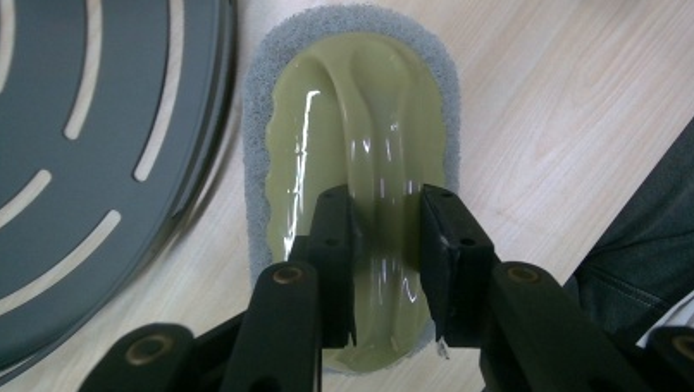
which is nearer, the spot at (228, 97) or the spot at (283, 122)
(A) the spot at (228, 97)
(B) the spot at (283, 122)
Answer: (B)
The slotted tray at pixel (73, 159) — depth?
(A) 36.5cm
(B) 20.0cm
Answer: (B)
the camera and the spot at (38, 67) less than 10cm apart?
(A) No
(B) Yes
Answer: (A)
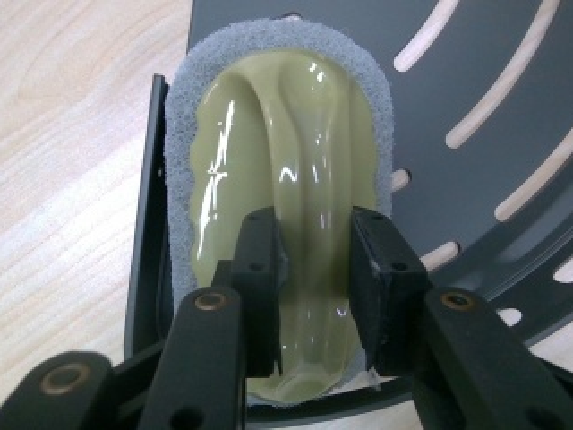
which is nearer, the dark slotted corner shelf at pixel (541, 115) or the spot at (273, 122)
(A) the dark slotted corner shelf at pixel (541, 115)
(B) the spot at (273, 122)
Answer: (B)
The pale green scrubber at pixel (290, 189) — depth?
(A) 45.1cm
(B) 20.9cm
(C) 9.7cm
(D) 4.5cm
Answer: (C)
the camera and the spot at (394, 275) less than 16cm apart?
(A) No
(B) Yes
Answer: (B)
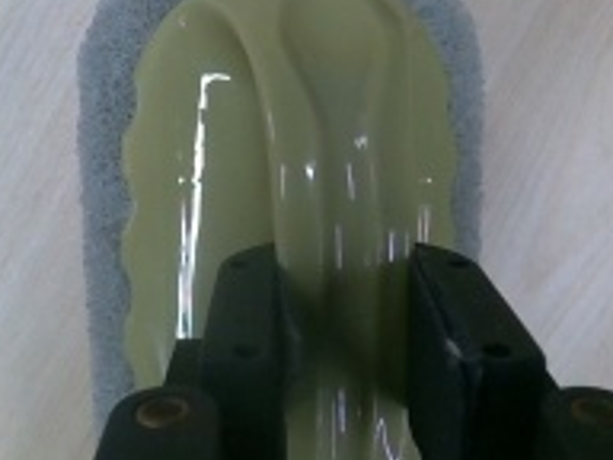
which is nearer, the spot at (467, 349) or the spot at (359, 71)
(A) the spot at (359, 71)
(B) the spot at (467, 349)
Answer: (B)
The spot at (250, 39) — depth?
(A) 39.9cm
(B) 25.2cm
(C) 10.0cm
(D) 15.9cm
Answer: (C)
the camera and the spot at (423, 365) less than 15cm apart?
(A) Yes
(B) No
Answer: (A)
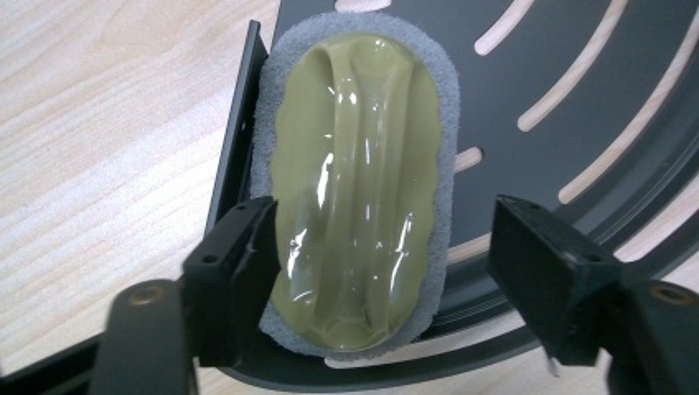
which is nearer, the dark grey quarter-round slotted rack at pixel (579, 99) or the spot at (253, 83)
(A) the dark grey quarter-round slotted rack at pixel (579, 99)
(B) the spot at (253, 83)
Answer: (B)
The spot at (226, 255) — depth?
(A) 7.1cm
(B) 4.2cm
(C) 11.9cm
(D) 20.0cm
Answer: (A)
the camera and the spot at (569, 97) less than 30cm apart?
(A) Yes
(B) No
Answer: (A)
